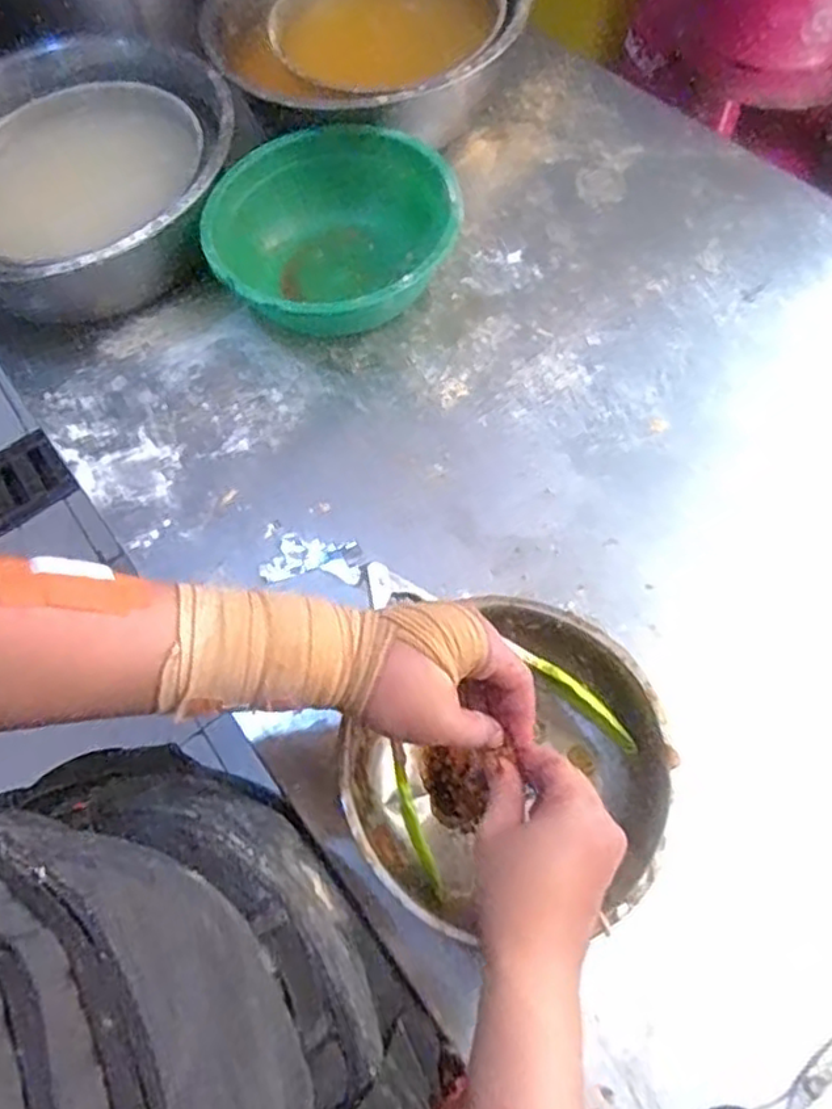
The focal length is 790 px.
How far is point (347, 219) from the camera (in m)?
0.763
